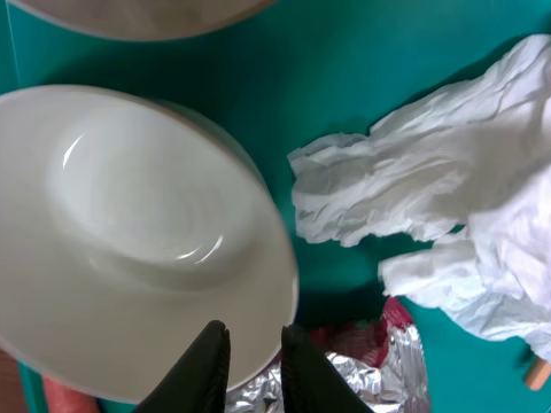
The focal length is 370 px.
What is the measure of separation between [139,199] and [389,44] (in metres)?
0.107

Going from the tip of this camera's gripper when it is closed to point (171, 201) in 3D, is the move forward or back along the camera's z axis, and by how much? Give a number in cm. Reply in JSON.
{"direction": "forward", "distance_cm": 5.2}

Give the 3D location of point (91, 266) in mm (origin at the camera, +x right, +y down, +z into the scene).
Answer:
(-78, 26, 154)

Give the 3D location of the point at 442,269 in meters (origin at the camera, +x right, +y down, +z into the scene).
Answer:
(0.056, 0.021, 0.128)

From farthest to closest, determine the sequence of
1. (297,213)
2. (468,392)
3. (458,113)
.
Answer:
1. (468,392)
2. (297,213)
3. (458,113)

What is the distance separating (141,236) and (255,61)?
0.085m

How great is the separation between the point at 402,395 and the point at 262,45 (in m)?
0.141

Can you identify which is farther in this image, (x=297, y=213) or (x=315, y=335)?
(x=315, y=335)

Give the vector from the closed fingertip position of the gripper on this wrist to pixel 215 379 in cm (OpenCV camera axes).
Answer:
(-0.6, 0.1, -2.0)

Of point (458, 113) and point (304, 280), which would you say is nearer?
point (458, 113)

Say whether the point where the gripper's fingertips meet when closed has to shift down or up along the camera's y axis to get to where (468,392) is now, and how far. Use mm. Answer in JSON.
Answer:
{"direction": "down", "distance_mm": 65}

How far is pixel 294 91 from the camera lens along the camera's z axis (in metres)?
0.132

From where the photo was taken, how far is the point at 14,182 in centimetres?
12.9

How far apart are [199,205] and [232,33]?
0.064 meters

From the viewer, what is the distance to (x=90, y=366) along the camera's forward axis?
14.1cm

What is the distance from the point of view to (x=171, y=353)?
0.146 metres

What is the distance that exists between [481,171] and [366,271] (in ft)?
0.207

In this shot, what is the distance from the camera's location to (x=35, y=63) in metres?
0.131

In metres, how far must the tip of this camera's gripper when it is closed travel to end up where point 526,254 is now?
0.072

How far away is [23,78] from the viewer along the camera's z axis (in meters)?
0.133

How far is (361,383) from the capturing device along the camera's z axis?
0.481 feet

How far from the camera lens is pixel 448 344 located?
186 millimetres

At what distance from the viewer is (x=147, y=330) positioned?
152 millimetres

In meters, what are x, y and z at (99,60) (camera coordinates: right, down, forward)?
(-0.063, -0.052, 0.129)

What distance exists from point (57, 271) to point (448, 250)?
0.490ft

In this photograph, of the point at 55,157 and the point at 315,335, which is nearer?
the point at 55,157

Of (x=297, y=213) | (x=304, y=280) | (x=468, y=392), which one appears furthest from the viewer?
(x=468, y=392)
